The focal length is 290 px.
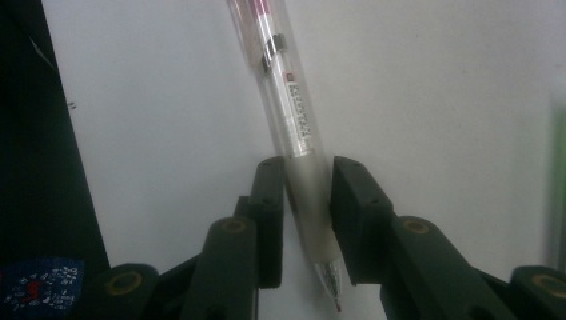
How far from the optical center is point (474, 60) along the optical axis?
0.366 ft

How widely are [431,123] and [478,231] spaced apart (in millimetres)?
46

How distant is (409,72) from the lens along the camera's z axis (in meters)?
0.112

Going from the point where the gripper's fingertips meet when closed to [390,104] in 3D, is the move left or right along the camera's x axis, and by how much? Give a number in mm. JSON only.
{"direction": "right", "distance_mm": 33}

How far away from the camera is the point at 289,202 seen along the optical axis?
3.73 inches

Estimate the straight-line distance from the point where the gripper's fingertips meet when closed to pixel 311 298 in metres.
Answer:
0.047

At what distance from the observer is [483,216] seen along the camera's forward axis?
0.366ft

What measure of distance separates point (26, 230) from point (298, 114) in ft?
0.391

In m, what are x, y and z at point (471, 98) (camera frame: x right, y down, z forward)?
(0.073, -0.024, 0.112)

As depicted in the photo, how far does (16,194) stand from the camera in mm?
116

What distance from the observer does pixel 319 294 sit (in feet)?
0.370

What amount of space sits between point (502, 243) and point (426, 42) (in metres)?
0.084

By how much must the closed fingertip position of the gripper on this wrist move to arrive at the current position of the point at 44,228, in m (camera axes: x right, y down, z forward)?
(-0.105, 0.021, 0.004)

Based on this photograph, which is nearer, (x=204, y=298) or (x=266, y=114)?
(x=204, y=298)

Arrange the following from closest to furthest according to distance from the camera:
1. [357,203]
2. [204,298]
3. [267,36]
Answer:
[204,298]
[357,203]
[267,36]

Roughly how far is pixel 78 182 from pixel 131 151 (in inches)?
1.01

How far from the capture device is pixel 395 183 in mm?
112

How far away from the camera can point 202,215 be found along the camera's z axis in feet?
0.368

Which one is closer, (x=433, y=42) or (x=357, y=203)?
(x=357, y=203)

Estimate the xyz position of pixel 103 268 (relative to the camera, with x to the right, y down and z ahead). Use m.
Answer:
(-0.072, 0.043, 0.115)

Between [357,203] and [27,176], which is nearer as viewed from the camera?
[357,203]

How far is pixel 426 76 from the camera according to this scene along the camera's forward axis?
112 millimetres

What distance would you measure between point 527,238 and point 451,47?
80 millimetres

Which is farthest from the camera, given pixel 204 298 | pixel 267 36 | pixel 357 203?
pixel 267 36

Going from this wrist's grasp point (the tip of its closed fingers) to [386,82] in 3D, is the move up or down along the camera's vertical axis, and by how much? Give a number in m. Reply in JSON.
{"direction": "up", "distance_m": 0.037}

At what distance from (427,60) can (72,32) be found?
0.139 metres

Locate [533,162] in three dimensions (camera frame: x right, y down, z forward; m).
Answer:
(0.097, 0.001, 0.112)
